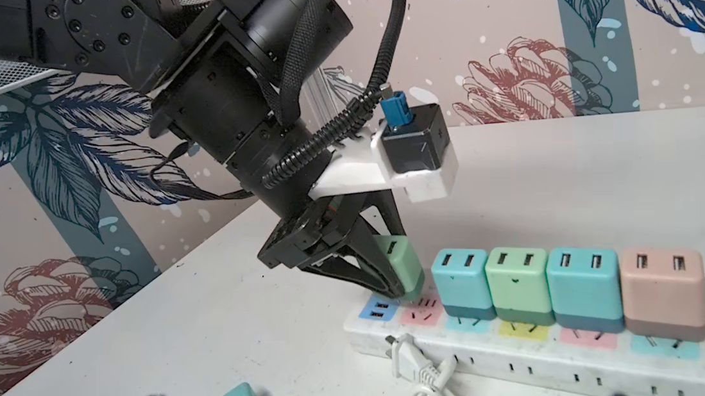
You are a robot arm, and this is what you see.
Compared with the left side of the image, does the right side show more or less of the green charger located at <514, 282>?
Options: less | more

more

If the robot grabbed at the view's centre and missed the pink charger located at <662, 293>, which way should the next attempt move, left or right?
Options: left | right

right

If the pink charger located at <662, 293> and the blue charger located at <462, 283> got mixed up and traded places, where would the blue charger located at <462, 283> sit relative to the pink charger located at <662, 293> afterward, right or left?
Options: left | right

right

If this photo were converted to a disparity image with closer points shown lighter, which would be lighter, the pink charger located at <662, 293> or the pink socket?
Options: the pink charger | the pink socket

the pink charger

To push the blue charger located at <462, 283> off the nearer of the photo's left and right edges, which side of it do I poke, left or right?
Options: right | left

left

